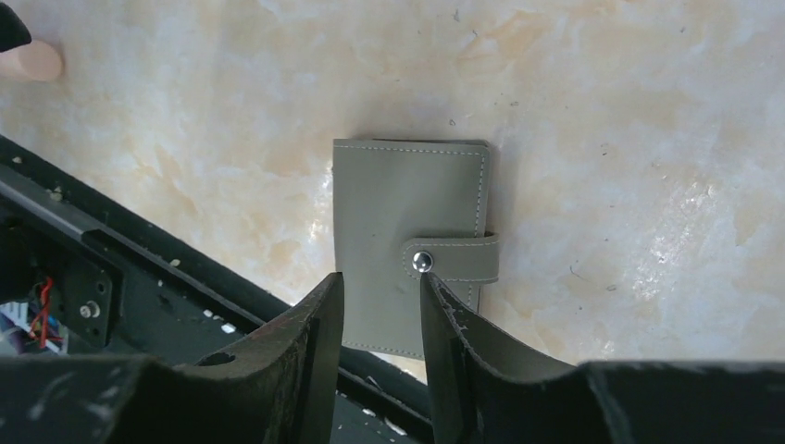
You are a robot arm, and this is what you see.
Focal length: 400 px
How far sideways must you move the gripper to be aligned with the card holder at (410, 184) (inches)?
Right by 0.5 inches
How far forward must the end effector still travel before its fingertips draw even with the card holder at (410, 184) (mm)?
50 millimetres
